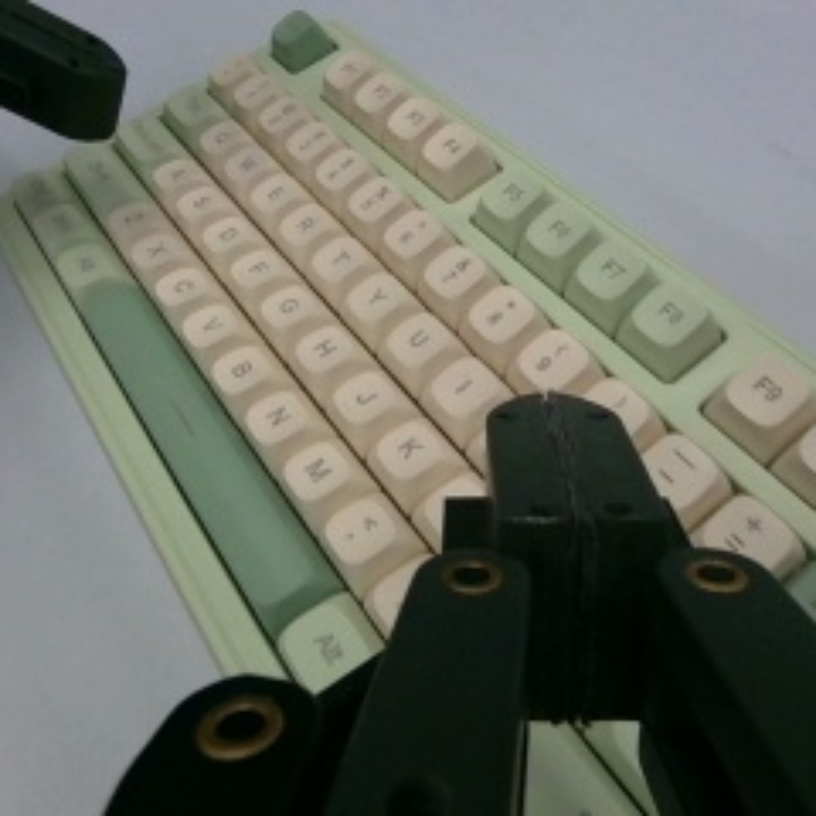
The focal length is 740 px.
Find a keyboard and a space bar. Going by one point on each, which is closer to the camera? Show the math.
Keyboard: at (314, 270), depth ≈ 20.1 cm
Space bar: at (283, 576), depth ≈ 15.3 cm
Comparison: 15.3 < 20.1
Answer: space bar
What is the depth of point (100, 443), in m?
0.196
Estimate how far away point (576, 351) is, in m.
0.168
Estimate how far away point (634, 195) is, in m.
0.248
